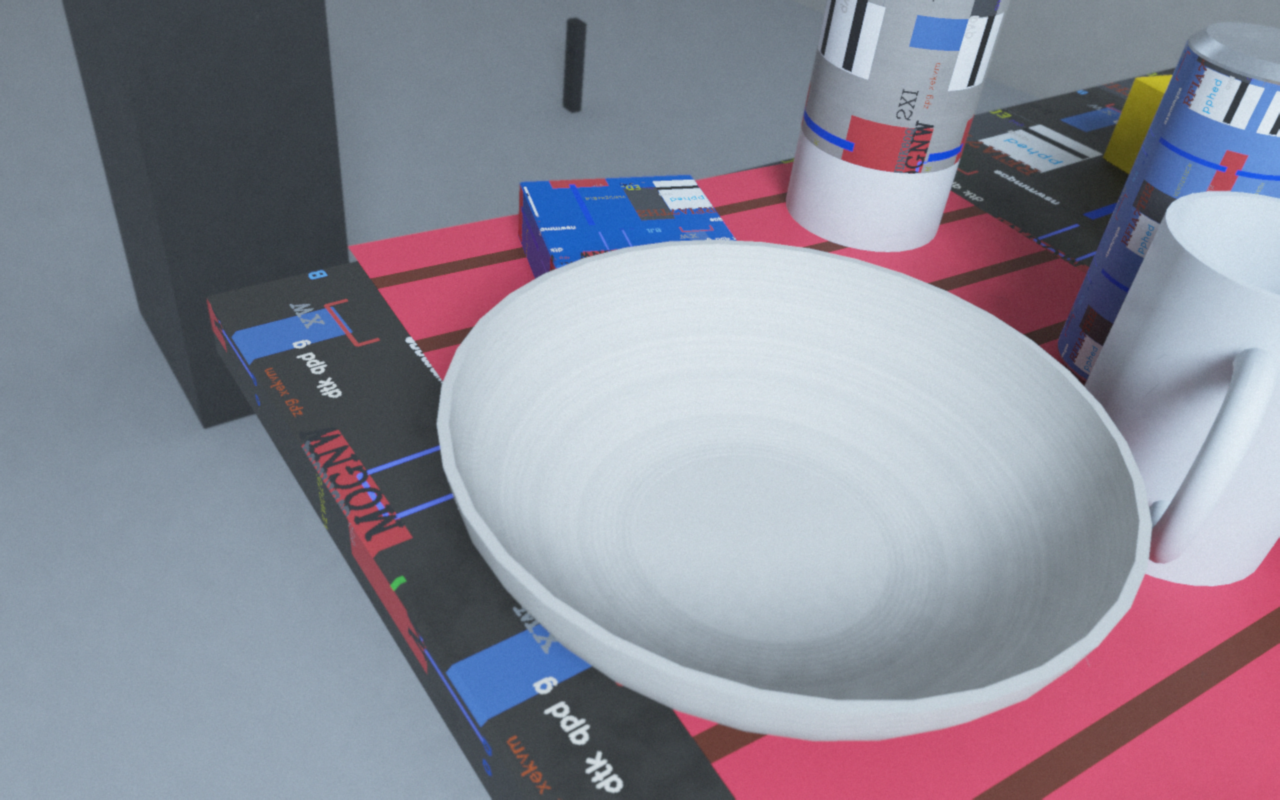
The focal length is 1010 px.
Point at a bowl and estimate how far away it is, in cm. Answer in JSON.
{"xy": [791, 488], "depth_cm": 33.3}
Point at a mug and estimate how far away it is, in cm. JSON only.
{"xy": [1188, 379], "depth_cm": 28.8}
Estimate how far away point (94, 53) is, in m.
1.399
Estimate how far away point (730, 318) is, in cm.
36.2
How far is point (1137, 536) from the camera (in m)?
0.257
